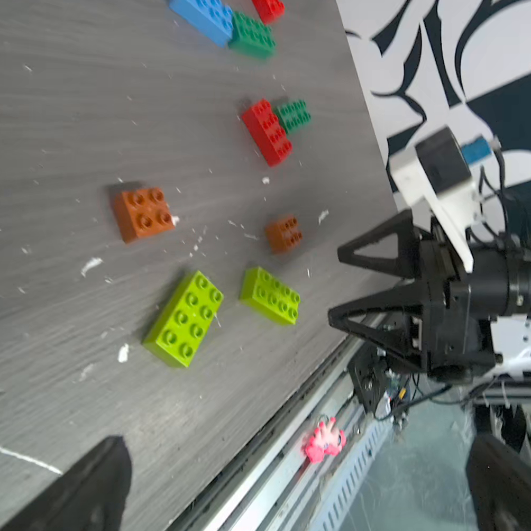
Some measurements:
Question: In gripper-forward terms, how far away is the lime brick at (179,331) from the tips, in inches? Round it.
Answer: 6 inches

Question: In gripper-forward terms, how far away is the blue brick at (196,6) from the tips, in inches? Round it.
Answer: 14 inches

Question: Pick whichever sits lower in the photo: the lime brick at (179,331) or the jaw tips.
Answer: the jaw tips

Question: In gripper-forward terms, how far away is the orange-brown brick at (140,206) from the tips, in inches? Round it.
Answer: 7 inches

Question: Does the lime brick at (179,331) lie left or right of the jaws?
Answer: left

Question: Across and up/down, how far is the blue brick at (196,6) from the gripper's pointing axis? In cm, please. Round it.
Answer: left by 9 centimetres; up by 14 centimetres

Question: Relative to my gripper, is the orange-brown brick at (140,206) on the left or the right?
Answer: left

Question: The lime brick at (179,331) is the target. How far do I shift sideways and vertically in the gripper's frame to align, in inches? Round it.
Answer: left by 3 inches; down by 3 inches

